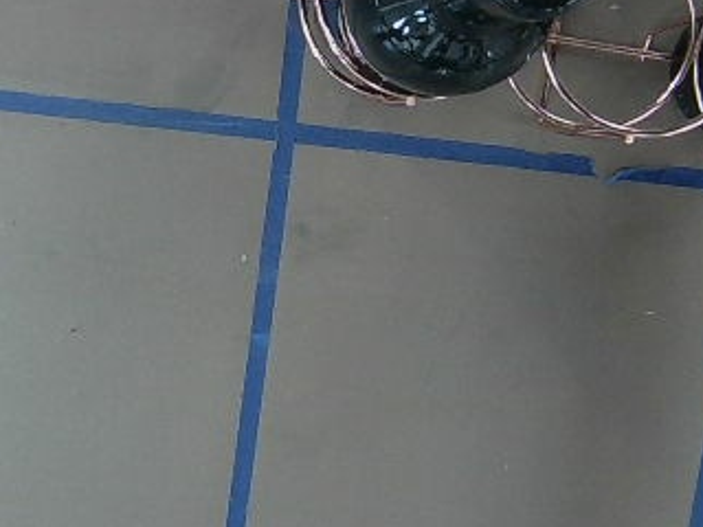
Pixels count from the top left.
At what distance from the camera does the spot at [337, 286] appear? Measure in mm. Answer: 508 mm
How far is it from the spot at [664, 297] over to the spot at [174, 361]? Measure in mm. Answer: 248 mm
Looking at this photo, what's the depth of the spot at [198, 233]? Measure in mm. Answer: 495 mm
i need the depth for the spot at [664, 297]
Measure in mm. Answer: 528 mm
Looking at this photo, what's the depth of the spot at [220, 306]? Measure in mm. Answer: 503 mm
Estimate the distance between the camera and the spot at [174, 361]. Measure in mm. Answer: 504 mm
